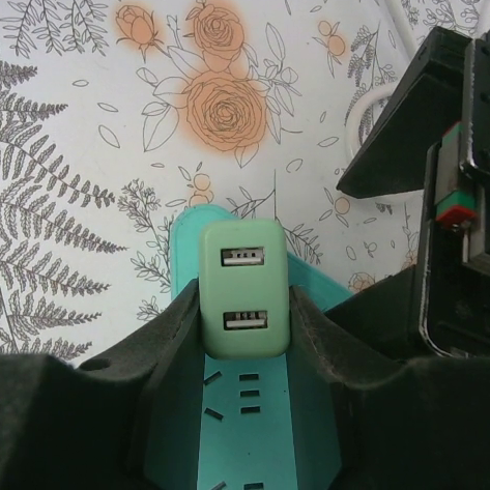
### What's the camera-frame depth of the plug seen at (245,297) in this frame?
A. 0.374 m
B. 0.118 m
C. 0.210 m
B

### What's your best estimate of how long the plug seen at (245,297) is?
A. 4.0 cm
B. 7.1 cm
A

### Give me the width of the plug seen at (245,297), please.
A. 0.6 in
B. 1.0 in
B

